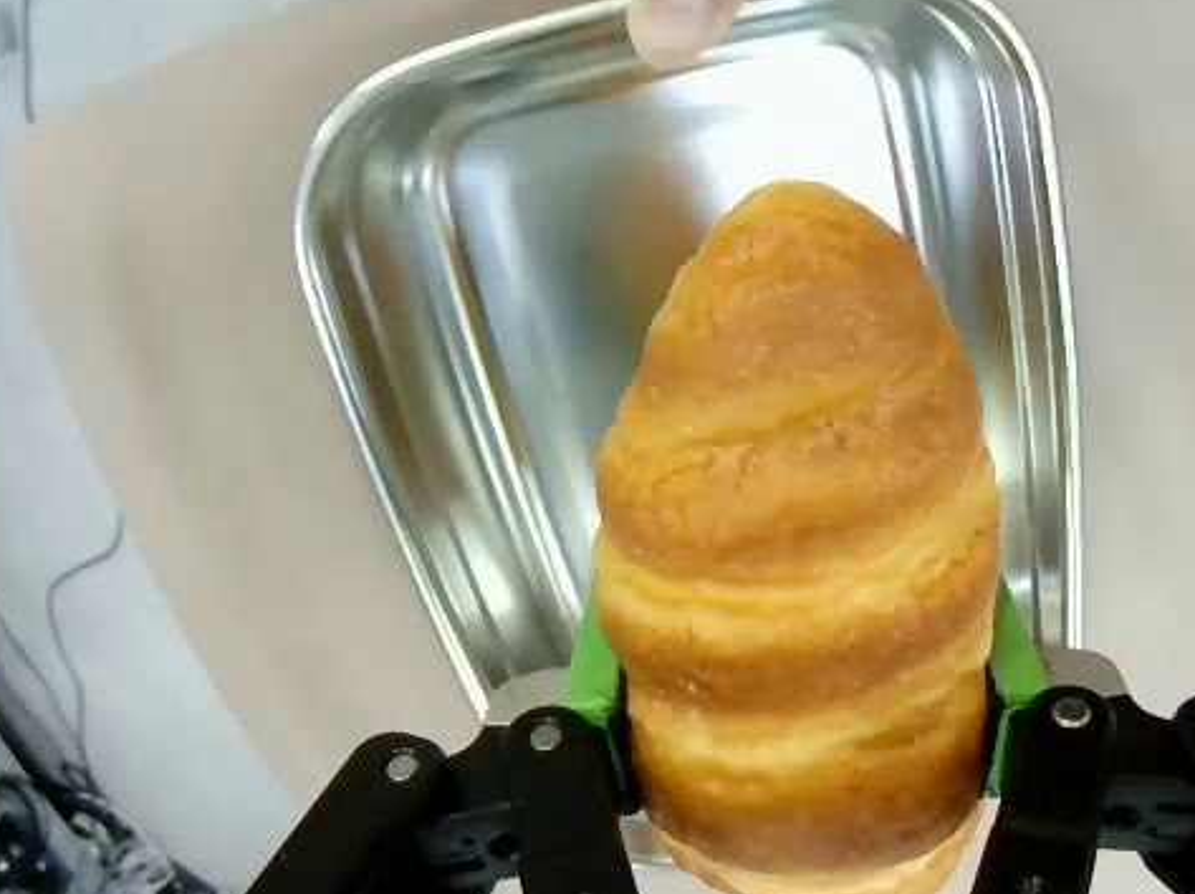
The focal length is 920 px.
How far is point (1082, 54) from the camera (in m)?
0.20
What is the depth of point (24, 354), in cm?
103.5
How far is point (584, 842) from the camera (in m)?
0.09
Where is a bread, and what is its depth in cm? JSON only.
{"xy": [797, 546], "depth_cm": 9.7}
